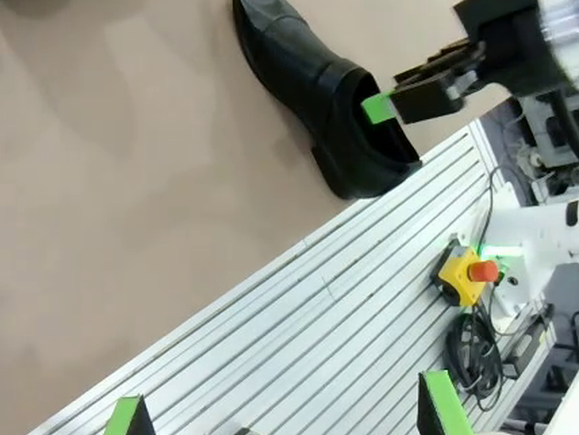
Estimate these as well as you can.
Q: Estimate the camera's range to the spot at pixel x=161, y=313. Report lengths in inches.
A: It's 16.7 in away.
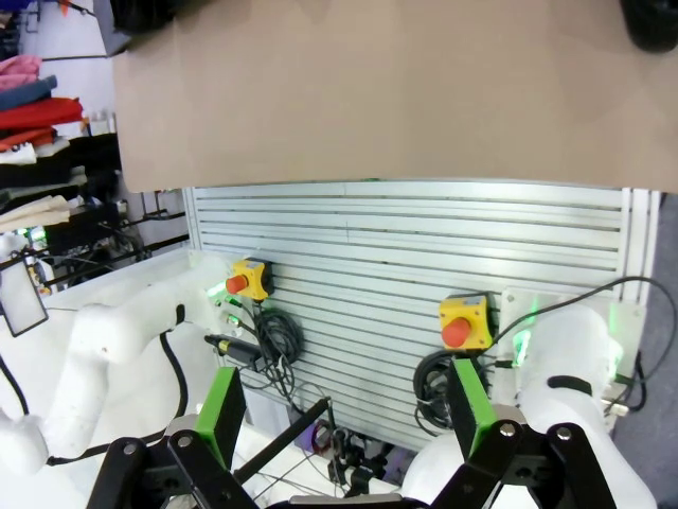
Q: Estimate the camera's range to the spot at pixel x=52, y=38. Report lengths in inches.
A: It's 122.9 in away.
